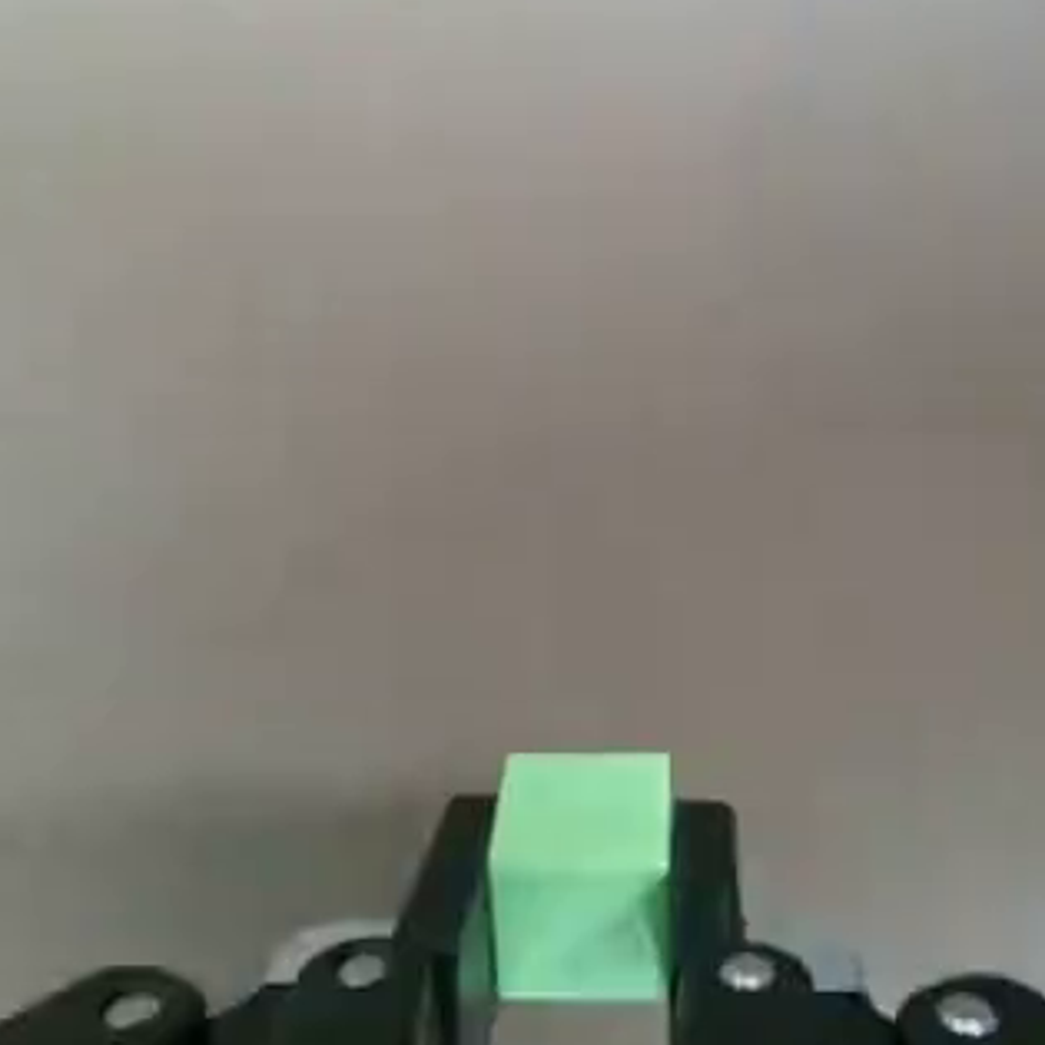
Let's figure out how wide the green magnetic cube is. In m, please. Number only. 0.018
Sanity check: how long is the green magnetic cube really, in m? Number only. 0.026
